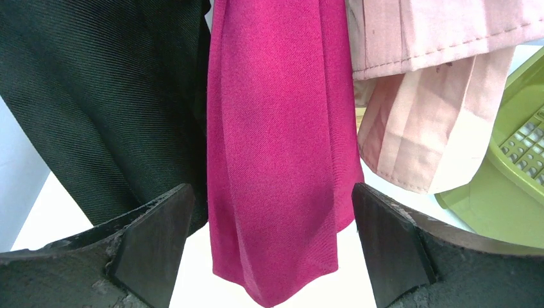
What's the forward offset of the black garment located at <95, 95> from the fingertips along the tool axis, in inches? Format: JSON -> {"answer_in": 1}
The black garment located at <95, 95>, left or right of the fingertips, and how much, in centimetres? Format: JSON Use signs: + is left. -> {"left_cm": 8}
